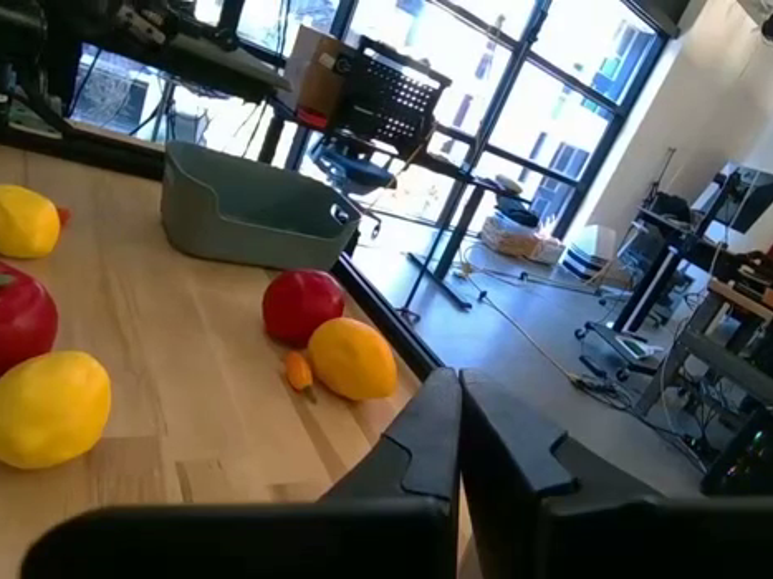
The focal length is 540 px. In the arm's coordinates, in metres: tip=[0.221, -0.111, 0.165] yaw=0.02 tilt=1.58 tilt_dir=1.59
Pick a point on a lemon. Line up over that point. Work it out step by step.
Lemon: at (47, 411)
Going straight down, the gripper lands: below the image
Error right in the image ≈ -0.131 m
Error up in the image ≈ 0.113 m
Image right, in the arm's axes = (cos(yaw), sin(yaw)) = (cos(0.02), sin(0.02)) = (1.000, 0.020)
Image up, in the arm's axes = (-sin(yaw), cos(yaw)) = (-0.020, 1.000)
Move = error right × image right + error up × image up = -0.131 × (1.000, 0.020) + 0.113 × (-0.020, 1.000) = (-0.133, 0.110) m
New position = tip + move = (0.221, -0.111) + (-0.133, 0.110) = (0.088, -0.001) m
Distance to move = √((-0.133)² + 0.110²) = 0.173 m
Lined up before moving (within 0.02 m)? 0.173 ≥ 0.02, so no
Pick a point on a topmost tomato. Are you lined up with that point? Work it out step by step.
Topmost tomato: at (303, 291)
Going straight down, the gripper lands: below the image
Error right in the image ≈ -0.057 m
Error up in the image ≈ 0.323 m
Image right, in the arm's axes = (cos(yaw), sin(yaw)) = (cos(0.02), sin(0.02)) = (1.000, 0.020)
Image up, in the arm's axes = (-sin(yaw), cos(yaw)) = (-0.020, 1.000)
Move = error right × image right + error up × image up = -0.057 × (1.000, 0.020) + 0.323 × (-0.020, 1.000) = (-0.063, 0.322) m
New position = tip + move = (0.221, -0.111) + (-0.063, 0.322) = (0.158, 0.211) m
Distance to move = √((-0.063)² + 0.322²) = 0.328 m
Lined up (within 0.02 m)? 0.328 ≥ 0.02, so no
